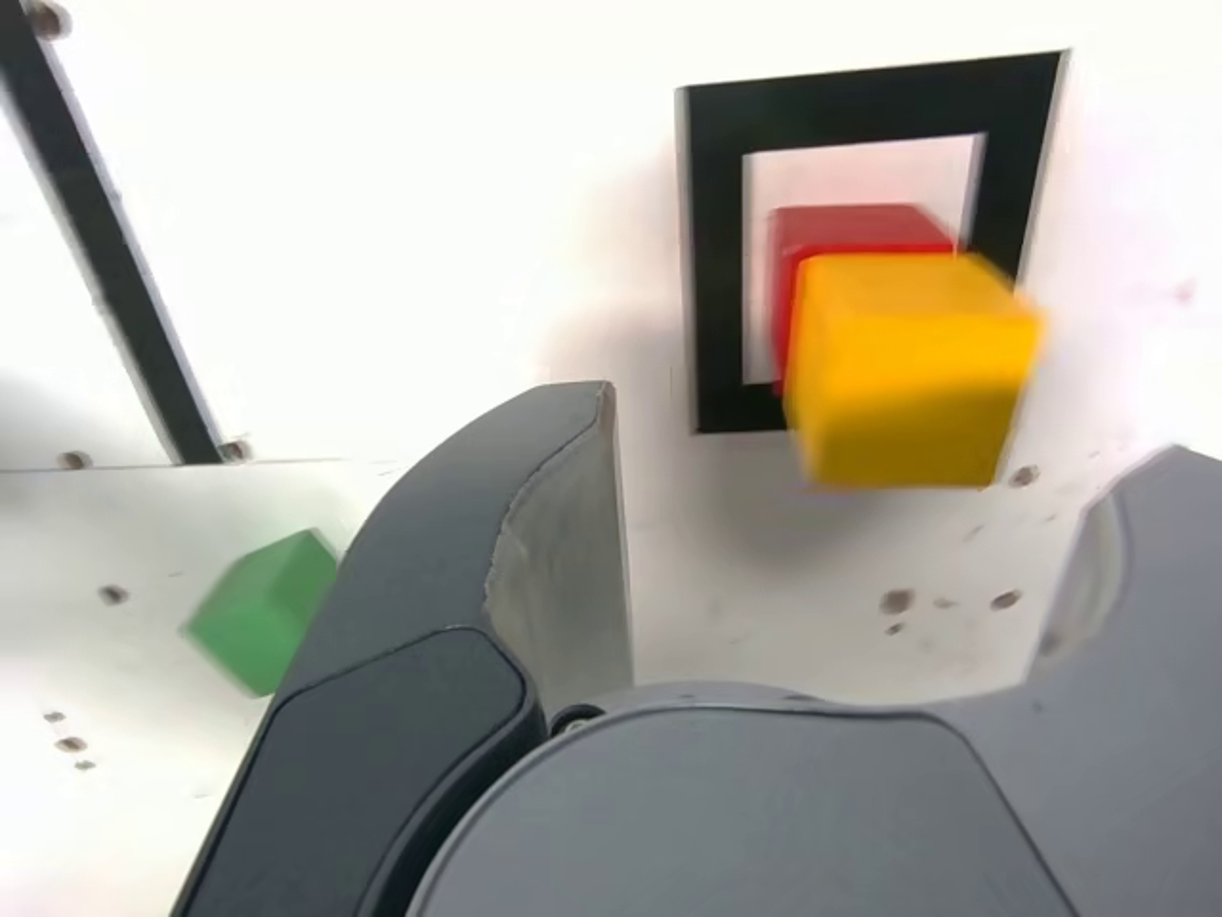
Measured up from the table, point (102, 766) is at 0.0 cm.
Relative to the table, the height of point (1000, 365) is 8.3 cm.
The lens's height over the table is 22.1 cm.
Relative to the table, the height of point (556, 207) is 0.0 cm.
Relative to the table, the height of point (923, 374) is 8.3 cm.
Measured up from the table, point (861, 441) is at 8.3 cm.
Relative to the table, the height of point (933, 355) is 8.3 cm.
